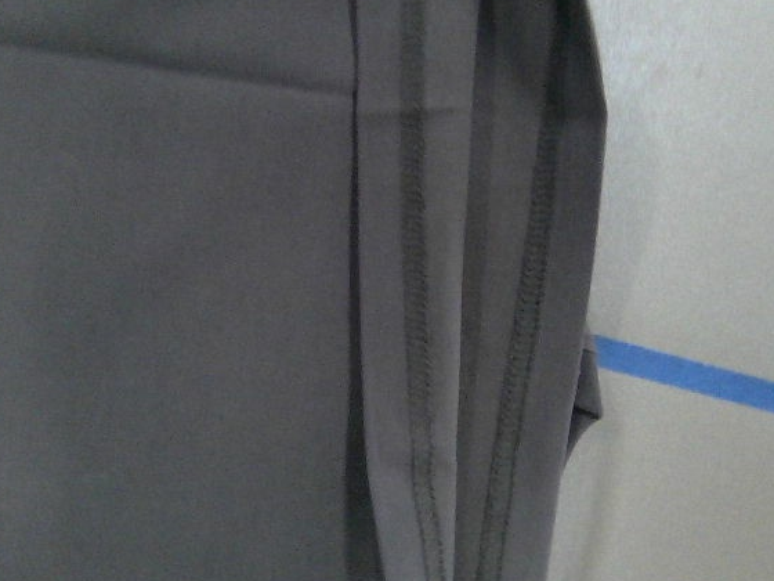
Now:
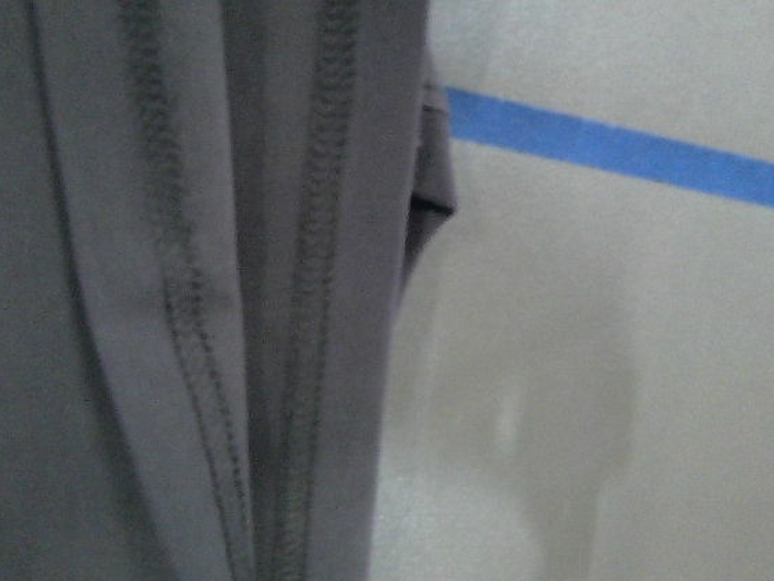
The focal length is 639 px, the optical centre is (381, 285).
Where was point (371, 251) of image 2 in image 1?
[545, 440]
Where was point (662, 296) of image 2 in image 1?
[748, 487]
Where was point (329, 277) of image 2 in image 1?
[517, 455]
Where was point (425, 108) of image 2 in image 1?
[582, 350]
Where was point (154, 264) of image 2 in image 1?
[410, 439]
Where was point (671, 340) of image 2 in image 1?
[755, 521]
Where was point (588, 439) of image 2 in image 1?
out of view
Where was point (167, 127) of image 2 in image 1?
[428, 356]
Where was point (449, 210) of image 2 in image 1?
[596, 416]
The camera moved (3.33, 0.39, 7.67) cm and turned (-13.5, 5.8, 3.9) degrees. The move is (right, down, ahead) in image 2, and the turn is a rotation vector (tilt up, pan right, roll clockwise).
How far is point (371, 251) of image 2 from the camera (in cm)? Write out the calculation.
Same point in image 1: (545, 440)
Lens distortion: small
Without the rotation = (545, 440) rotated by (13.5, -5.8, -3.9) degrees = (479, 276)
Disparity in x = 479 - 371 = 108 px
Pixels from centre = 479 - 381 = 98 px
Depth = (focal length · move right - pixels from centre · move ahead) / disparity = (639 · 3.33 - 98 · 7.67) / 108 = (2127.87 - 751.66) / 108 = 1376.21 / 108 = 12.7 cm
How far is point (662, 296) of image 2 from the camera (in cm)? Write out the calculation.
Same point in image 1: (748, 487)
Lens distortion: small
Without the rotation = (748, 487) rotated by (13.5, -5.8, -3.9) degrees = (661, 304)
Disparity in y = 304 - 296 = 8 px, too small to triangulate
Depth by eye ≈ 15.1 cm
